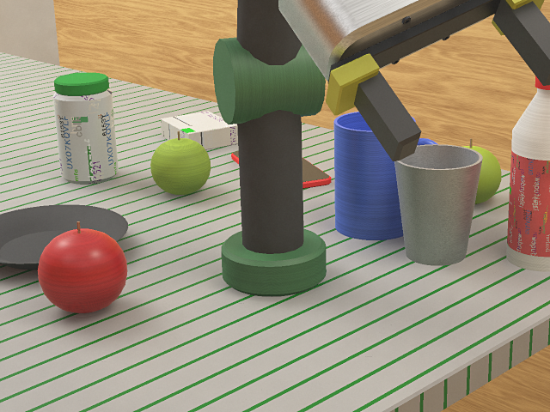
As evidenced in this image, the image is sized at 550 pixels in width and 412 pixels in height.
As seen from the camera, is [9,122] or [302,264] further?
[9,122]

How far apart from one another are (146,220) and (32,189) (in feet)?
0.630

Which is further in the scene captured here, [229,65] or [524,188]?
[524,188]

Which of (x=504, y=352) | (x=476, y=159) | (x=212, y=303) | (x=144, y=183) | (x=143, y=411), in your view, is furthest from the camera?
(x=144, y=183)

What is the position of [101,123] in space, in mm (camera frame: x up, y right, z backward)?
(99, -206, -1264)

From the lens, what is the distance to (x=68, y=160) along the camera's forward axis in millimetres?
1275

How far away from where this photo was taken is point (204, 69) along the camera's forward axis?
204.2cm

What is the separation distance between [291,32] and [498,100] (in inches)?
29.42

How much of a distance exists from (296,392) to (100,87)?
582 mm

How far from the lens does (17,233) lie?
43.94 inches

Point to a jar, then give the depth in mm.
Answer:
[85,128], 1257 mm

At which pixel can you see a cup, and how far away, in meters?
[437, 202], 0.987 meters

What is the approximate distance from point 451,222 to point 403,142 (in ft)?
1.544

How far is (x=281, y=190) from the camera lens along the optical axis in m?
0.946

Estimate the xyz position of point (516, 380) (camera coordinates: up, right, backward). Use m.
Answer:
(-0.276, 0.382, -1.681)

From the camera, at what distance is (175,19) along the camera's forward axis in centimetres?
206.7

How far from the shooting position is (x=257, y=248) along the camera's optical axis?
0.967m

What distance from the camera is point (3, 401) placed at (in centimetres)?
79.7

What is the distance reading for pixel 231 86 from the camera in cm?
90.5
